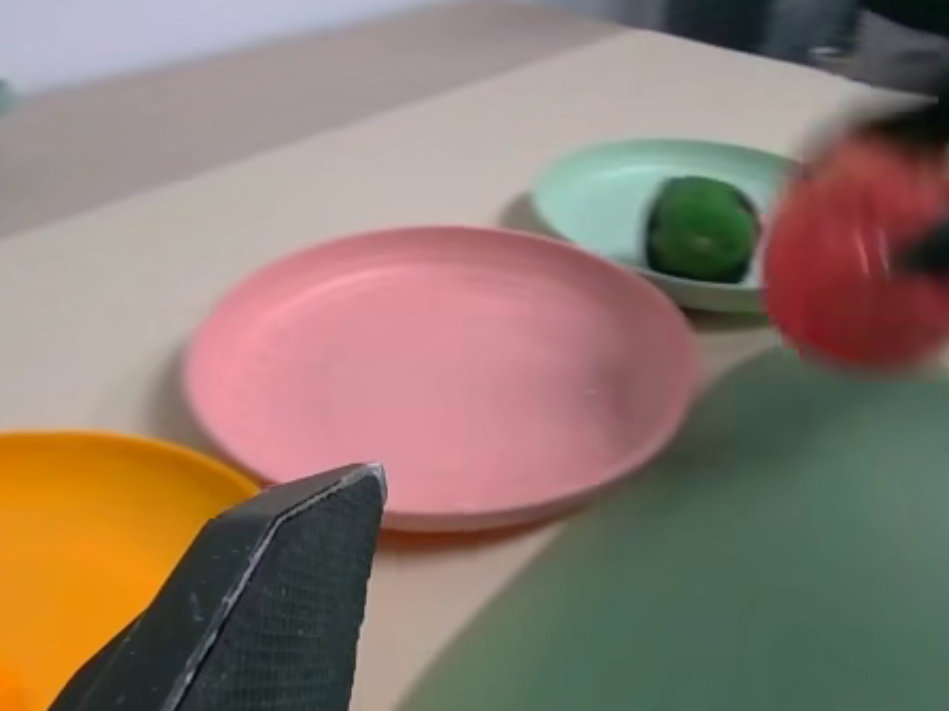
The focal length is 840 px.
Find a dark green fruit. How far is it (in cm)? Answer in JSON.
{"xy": [702, 227], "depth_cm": 37.3}
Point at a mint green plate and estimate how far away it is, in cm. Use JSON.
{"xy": [611, 206], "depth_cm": 48.0}
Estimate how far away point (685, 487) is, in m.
0.298
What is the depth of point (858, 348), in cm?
25.0
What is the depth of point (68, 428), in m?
0.299
